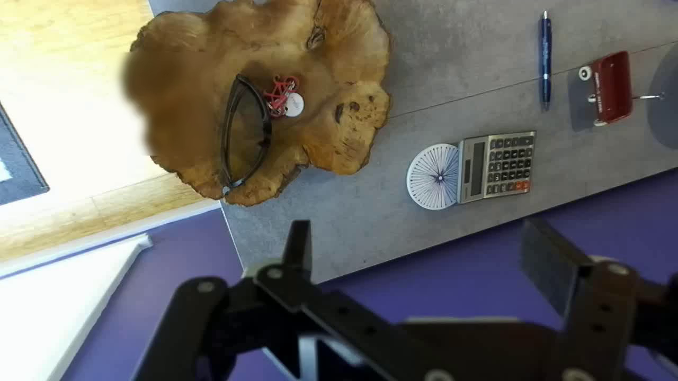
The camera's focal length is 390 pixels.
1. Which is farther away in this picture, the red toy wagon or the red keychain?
the red toy wagon
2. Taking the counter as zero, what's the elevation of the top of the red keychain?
2.0 cm
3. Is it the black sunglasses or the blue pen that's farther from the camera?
the blue pen
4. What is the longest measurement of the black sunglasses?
12.7 cm
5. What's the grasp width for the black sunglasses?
6.2 cm
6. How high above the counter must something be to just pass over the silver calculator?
2.0 cm
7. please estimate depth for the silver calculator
59.3 cm
